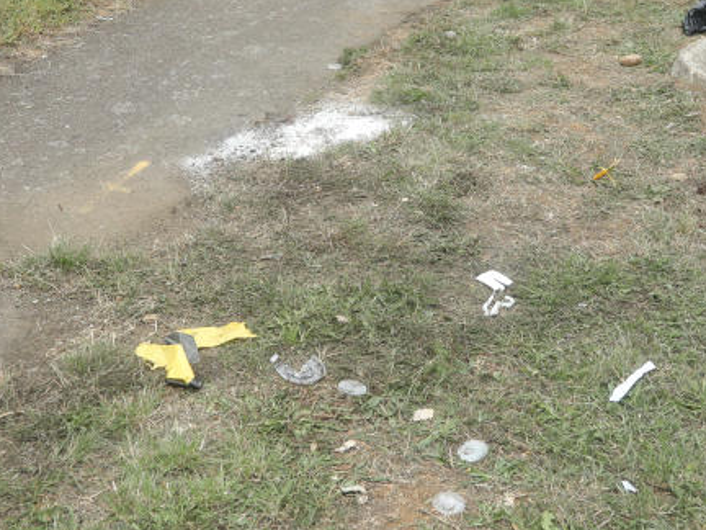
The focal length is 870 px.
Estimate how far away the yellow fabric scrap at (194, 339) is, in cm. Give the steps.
Opposite edges: (151, 368), (255, 334)
Actual size ≈ 34.8 cm
Size in pixels = √((255 − 151)² + (368 − 334)²) = 109 px
Depth = focal length × actual size / size in pixels = 870 × 34.8 / 109 = 277.8 cm
